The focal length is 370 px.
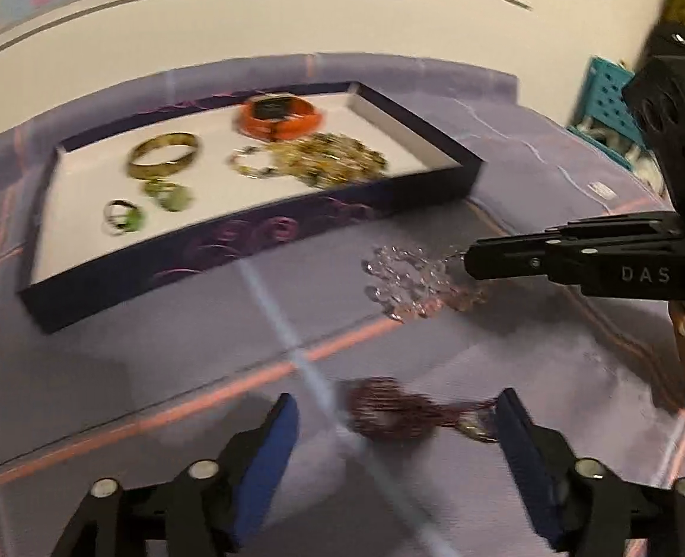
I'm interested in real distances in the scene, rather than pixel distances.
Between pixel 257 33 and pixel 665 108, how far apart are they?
1.295ft

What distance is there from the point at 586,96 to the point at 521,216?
794mm

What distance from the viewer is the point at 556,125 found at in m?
0.462

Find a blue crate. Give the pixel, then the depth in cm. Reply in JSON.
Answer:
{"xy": [609, 101], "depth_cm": 64.5}

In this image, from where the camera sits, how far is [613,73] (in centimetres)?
60.1

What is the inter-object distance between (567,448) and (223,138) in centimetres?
30.9

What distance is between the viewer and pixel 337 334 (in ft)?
0.532

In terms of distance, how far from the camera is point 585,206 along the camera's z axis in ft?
0.945

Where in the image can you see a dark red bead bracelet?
(393, 416)

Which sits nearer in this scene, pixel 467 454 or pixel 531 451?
pixel 531 451

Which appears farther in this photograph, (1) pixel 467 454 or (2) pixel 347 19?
(2) pixel 347 19

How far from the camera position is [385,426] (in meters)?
0.132

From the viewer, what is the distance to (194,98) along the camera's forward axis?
33.2 cm

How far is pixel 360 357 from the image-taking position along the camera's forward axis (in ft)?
0.507

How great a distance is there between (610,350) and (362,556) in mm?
174

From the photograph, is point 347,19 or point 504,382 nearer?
point 504,382

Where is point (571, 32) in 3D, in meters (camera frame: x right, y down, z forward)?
(0.465, -0.555, 0.539)

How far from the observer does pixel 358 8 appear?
1.210ft

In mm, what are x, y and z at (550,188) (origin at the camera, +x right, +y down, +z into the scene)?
(194, -90, 298)
